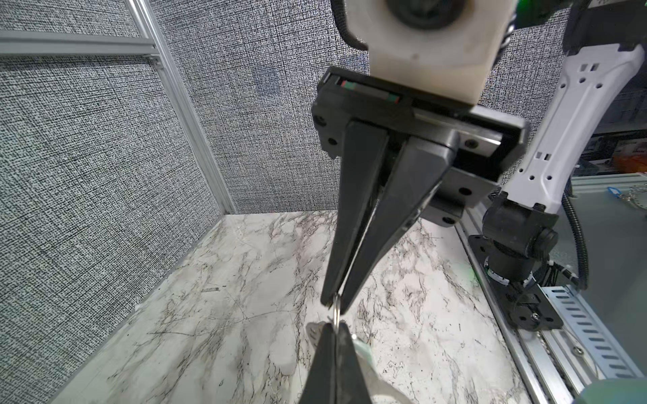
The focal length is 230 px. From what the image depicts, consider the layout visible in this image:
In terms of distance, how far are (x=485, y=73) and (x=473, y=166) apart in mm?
44

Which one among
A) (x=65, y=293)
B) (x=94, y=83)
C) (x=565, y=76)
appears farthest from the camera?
(x=94, y=83)

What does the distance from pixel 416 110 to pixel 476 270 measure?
0.439 meters

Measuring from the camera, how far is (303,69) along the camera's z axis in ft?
1.891

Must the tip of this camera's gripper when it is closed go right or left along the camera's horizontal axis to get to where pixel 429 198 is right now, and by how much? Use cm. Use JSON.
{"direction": "right", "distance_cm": 4.3}

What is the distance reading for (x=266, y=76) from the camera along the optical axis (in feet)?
1.962

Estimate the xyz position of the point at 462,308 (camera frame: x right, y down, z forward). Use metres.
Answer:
(0.218, 0.159, 0.382)

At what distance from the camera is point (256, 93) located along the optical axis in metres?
0.625

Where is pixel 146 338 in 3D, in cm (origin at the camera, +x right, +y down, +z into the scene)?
(-35.7, 23.3, 43.1)

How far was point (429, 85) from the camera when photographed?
0.343ft

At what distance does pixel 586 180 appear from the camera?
0.611m

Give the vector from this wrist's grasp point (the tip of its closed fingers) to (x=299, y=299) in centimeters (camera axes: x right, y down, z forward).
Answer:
(-6.6, 11.9, 35.4)

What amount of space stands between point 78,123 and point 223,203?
1.354ft

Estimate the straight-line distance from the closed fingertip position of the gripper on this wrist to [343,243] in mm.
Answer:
37

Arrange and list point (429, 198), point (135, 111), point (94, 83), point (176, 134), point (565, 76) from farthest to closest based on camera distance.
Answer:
point (176, 134), point (135, 111), point (94, 83), point (565, 76), point (429, 198)

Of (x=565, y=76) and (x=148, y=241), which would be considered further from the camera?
(x=148, y=241)

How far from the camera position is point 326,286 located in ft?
0.332

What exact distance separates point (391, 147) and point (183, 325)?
524 millimetres

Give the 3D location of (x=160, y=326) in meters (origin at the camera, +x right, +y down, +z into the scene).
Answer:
(-0.343, 0.220, 0.448)

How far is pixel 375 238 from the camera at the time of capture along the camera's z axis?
0.319 feet

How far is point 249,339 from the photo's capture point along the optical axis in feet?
1.301

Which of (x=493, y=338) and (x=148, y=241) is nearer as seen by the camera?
(x=493, y=338)

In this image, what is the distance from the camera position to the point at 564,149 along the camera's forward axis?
296 millimetres

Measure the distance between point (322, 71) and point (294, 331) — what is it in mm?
555

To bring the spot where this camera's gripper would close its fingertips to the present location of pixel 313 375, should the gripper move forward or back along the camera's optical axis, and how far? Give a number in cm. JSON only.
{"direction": "back", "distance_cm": 2.8}

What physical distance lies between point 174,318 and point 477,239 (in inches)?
25.72

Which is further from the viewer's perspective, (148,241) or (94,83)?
(148,241)
